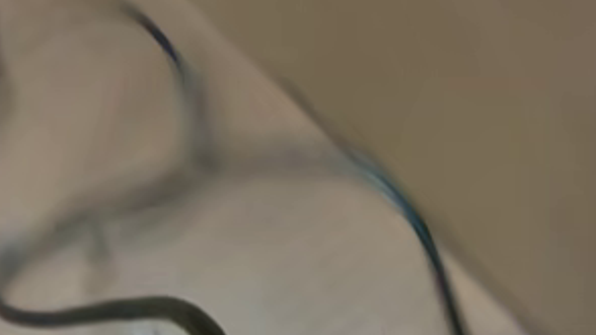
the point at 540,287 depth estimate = 23.7 centimetres.
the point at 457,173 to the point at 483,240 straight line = 2.9 centimetres.
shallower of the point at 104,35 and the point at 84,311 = The point at 84,311.
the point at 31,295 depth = 29.9 centimetres.
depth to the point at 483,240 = 25.0 centimetres.
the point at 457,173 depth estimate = 24.1 centimetres.
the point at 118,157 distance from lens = 33.3 centimetres.
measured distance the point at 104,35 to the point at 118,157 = 8.8 centimetres.
